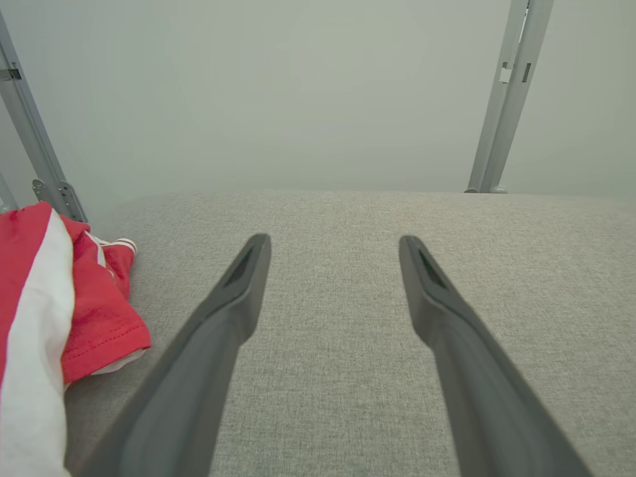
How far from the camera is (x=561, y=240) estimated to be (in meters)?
0.321

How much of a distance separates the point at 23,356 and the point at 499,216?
419 mm

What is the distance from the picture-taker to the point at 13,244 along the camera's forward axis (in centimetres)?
20.6

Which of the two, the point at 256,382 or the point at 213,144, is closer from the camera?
the point at 256,382

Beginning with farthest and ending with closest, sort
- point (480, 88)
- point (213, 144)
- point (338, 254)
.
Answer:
point (213, 144) > point (480, 88) > point (338, 254)

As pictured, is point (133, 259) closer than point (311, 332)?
No

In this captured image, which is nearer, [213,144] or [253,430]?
[253,430]

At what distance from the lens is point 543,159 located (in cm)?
69.5

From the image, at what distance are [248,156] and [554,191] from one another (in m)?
0.708

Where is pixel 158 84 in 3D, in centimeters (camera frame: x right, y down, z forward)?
(-32.4, -31.3, 64.3)

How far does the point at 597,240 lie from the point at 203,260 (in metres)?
0.394

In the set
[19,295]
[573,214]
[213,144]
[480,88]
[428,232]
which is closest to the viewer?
[19,295]

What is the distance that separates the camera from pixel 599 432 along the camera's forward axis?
0.570 feet

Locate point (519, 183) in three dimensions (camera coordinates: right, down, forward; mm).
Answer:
(460, -125, 730)

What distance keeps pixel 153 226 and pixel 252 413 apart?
0.254m

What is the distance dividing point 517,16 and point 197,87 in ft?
2.020

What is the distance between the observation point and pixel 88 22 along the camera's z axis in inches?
23.05

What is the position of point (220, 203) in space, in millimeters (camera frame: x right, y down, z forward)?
(-123, -44, 406)

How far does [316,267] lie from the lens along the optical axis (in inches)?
11.41

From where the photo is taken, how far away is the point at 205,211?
39.0 centimetres

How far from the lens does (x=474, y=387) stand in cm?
6.2

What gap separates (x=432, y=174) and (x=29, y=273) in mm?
704

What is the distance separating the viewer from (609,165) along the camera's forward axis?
691mm
